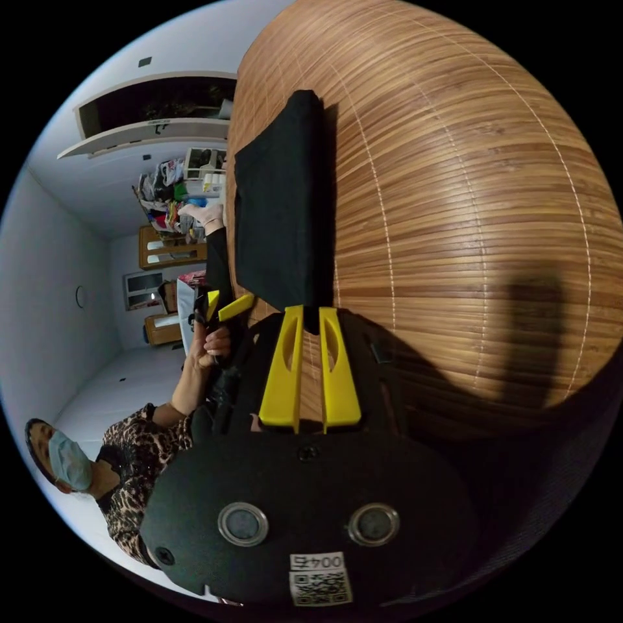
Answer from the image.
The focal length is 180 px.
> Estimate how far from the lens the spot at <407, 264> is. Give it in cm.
About 12.7cm.
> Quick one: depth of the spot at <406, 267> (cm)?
Looks like 12.8cm.
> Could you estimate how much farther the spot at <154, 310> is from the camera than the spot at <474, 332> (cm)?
That's about 397.4cm.
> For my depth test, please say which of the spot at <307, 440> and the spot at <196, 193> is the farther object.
It would be the spot at <196, 193>.
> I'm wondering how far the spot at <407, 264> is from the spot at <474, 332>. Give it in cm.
Roughly 7.1cm in a straight line.
